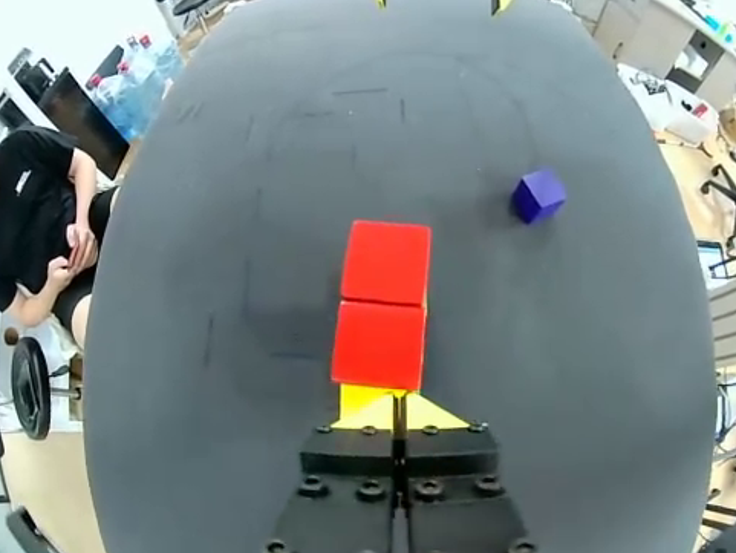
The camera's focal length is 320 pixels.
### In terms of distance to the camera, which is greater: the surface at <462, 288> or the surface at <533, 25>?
The surface at <533, 25>.

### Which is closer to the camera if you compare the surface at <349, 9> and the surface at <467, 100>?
The surface at <467, 100>.

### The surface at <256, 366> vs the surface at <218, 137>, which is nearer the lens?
The surface at <256, 366>.

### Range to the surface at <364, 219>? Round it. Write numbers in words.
Twenty-six centimetres.

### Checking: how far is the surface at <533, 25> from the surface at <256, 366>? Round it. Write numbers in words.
Sixty centimetres.

